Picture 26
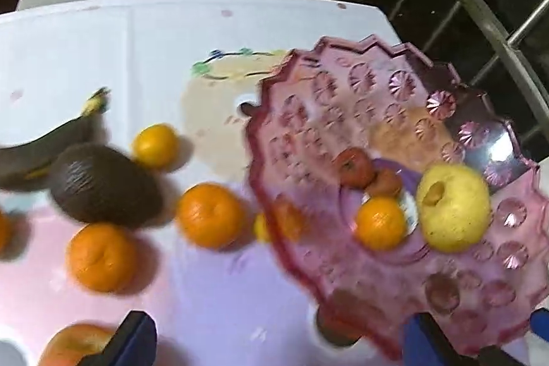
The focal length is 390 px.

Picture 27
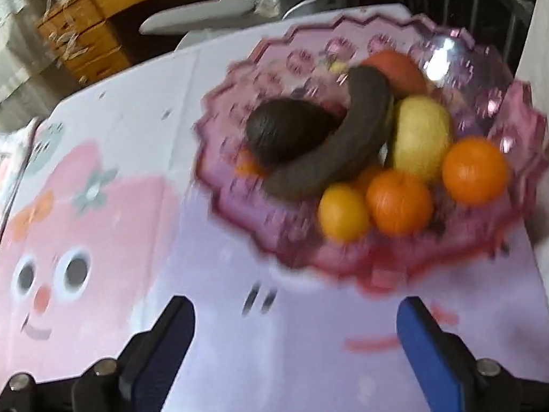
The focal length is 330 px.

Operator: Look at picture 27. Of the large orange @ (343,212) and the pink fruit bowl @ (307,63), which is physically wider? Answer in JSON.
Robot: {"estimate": "pink fruit bowl"}
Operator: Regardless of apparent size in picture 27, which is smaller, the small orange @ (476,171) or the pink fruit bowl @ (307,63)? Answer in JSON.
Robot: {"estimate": "small orange"}
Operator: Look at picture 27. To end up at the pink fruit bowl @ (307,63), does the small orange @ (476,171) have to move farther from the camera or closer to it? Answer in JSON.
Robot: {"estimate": "farther"}
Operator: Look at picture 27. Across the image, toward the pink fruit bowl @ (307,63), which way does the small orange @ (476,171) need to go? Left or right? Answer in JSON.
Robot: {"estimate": "left"}
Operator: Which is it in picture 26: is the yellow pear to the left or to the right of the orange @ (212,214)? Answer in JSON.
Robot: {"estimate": "right"}
